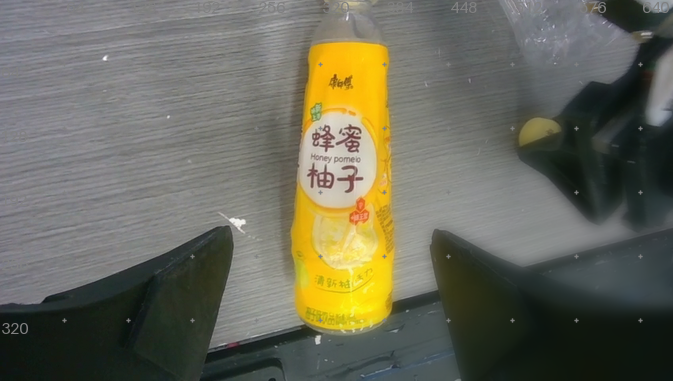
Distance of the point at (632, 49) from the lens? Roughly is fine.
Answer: It's 11 inches away.
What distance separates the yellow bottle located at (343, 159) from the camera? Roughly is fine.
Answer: The camera is 7 inches from the yellow bottle located at (343, 159).
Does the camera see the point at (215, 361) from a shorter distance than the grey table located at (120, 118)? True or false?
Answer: false
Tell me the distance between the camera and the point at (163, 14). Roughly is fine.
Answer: Somewhere near 8 inches.
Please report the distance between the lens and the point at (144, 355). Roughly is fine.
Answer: The depth is 3 inches.
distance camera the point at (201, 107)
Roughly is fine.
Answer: 9 inches, roughly.
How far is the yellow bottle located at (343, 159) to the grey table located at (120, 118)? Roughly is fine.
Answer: 6 inches
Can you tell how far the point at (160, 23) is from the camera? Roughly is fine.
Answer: Roughly 8 inches from the viewpoint.
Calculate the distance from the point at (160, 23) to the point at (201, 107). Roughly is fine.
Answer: The distance is about 2 inches.
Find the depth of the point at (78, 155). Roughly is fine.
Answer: Maybe 8 inches.
